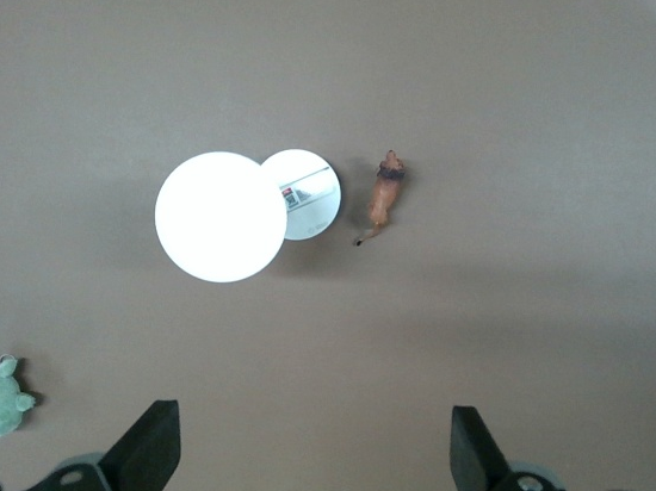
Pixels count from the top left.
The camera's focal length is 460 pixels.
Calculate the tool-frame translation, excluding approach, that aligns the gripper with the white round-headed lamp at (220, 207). 10.3 centimetres left; 8.5 centimetres up
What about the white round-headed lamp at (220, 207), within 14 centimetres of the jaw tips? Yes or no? no
